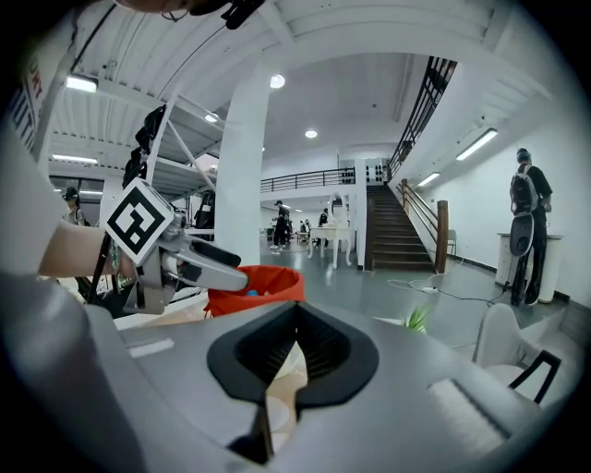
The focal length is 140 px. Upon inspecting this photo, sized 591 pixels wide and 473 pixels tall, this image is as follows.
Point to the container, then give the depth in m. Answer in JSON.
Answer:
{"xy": [262, 286], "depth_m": 0.334}

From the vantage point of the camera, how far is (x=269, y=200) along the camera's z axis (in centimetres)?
692.8

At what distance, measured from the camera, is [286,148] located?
21.502 feet

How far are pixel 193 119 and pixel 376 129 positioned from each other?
708.8 centimetres

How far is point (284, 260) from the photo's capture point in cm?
319.0

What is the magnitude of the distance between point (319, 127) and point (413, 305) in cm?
692.1

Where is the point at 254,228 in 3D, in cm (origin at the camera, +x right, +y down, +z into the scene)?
(-33.1, -2.4, 100.1)

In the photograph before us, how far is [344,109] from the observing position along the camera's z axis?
14.255ft

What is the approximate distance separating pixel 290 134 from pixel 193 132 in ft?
20.476

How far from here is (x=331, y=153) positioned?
6.314 metres

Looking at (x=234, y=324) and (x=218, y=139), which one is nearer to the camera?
(x=234, y=324)

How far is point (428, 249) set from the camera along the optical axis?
229.4 centimetres

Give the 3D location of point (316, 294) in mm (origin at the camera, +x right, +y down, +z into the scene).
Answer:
(207, 761, 1613)

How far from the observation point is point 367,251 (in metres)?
2.333

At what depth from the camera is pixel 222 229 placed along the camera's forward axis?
2.850ft

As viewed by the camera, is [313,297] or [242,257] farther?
[313,297]

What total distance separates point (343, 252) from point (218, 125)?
156.12 inches

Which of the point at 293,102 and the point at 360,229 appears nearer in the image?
the point at 360,229
